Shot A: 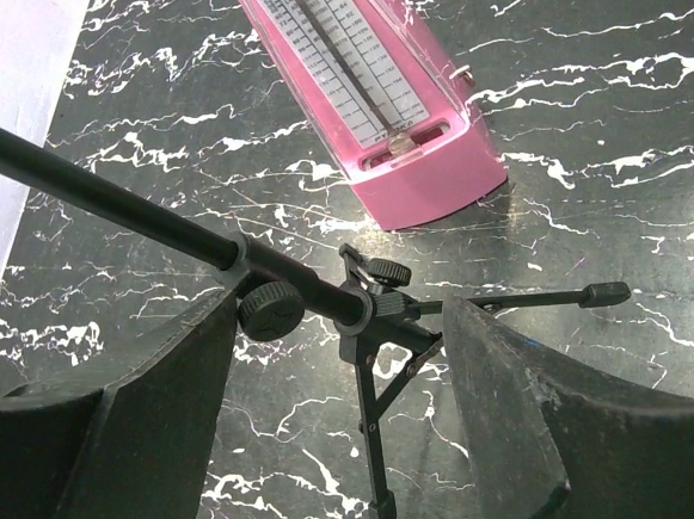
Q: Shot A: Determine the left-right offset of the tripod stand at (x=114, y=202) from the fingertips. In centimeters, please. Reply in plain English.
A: With respect to the gripper tips, the lateral displacement of the tripod stand at (x=114, y=202) is 6 centimetres left.
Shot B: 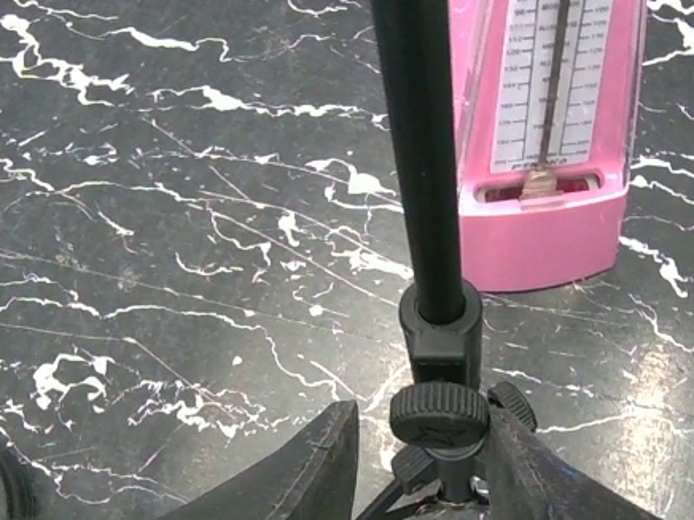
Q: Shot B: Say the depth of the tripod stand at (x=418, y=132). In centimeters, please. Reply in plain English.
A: The z-distance from the camera to the tripod stand at (x=418, y=132) is 10 centimetres.
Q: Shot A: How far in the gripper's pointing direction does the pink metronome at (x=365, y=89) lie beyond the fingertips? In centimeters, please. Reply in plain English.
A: The approach-axis offset between the TCP and the pink metronome at (x=365, y=89) is 13 centimetres.
